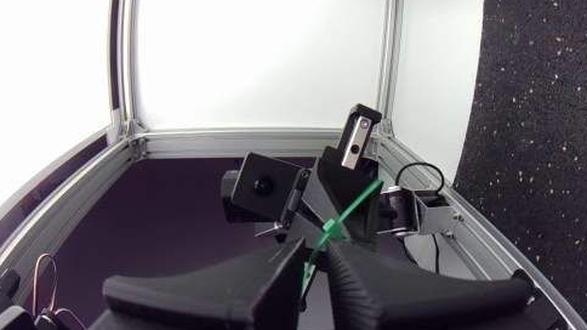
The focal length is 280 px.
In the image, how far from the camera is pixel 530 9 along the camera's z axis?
22.3 cm

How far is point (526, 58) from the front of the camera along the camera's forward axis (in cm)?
25.4

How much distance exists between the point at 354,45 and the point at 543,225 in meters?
0.65

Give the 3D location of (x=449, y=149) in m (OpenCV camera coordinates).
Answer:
(0.307, -0.032, 0.484)

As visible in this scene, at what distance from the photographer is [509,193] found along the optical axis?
307 millimetres

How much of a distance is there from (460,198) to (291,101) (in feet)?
1.68

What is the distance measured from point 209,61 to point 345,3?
0.41m

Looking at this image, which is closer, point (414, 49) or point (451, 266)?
point (451, 266)

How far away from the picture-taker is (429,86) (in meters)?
0.54

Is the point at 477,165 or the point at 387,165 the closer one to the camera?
the point at 477,165

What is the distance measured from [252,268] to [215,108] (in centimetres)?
74.3

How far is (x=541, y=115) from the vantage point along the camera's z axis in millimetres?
243

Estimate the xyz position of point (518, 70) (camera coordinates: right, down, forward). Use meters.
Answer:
(0.310, -0.136, 0.274)

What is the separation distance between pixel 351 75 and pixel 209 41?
40.9cm

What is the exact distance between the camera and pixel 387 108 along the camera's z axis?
2.463 ft

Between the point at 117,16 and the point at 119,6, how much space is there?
0.03m

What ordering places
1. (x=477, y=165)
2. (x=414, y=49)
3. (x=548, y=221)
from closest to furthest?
1. (x=548, y=221)
2. (x=477, y=165)
3. (x=414, y=49)

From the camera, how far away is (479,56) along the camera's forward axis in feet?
1.17

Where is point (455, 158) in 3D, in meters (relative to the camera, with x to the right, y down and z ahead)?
(0.310, -0.014, 0.466)

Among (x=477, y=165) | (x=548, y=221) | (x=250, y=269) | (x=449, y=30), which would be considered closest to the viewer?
(x=250, y=269)

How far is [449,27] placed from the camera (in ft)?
1.45

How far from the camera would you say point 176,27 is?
65.1 cm

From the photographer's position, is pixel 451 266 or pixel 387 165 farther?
pixel 387 165
